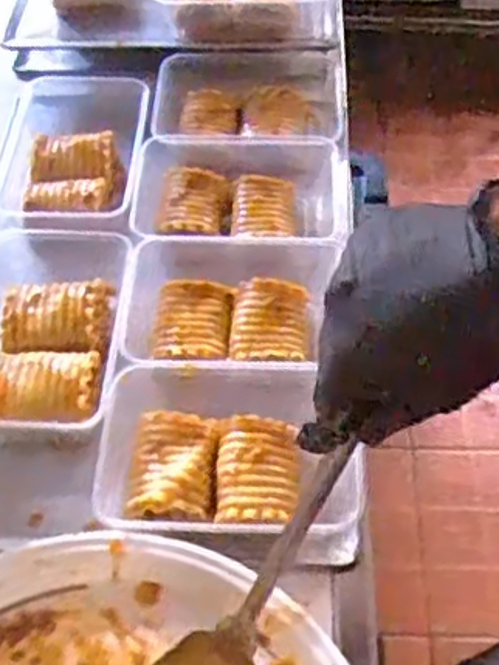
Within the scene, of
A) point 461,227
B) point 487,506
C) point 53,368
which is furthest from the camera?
point 487,506

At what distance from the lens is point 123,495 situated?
60.1cm

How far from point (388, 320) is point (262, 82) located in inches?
21.02

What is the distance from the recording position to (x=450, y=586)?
57.75 inches

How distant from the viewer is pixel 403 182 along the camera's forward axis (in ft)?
7.18

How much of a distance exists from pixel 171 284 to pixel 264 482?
180mm

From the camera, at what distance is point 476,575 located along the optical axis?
1.47 m

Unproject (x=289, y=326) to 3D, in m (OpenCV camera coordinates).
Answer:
(0.030, -0.006, 0.679)

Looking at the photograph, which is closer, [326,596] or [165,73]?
[326,596]

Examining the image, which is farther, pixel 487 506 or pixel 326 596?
pixel 487 506

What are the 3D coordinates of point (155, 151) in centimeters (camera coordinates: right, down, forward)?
(-8.4, -16.1, 77.0)

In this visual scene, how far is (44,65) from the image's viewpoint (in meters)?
0.87

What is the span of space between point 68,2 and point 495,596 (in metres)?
1.12

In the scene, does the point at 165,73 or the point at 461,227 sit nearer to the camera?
the point at 461,227

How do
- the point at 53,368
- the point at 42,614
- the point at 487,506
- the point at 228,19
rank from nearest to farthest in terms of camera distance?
the point at 42,614, the point at 53,368, the point at 228,19, the point at 487,506

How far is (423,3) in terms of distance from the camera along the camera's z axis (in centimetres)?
191.5

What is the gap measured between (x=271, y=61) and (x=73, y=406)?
39.7 cm

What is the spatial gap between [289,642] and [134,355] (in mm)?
215

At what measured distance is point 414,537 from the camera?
4.872ft

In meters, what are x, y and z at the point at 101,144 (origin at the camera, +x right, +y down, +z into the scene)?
(-0.132, -0.167, 0.773)

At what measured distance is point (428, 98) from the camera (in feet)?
6.65

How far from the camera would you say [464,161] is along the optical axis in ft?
7.12

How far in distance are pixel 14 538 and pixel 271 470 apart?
177mm
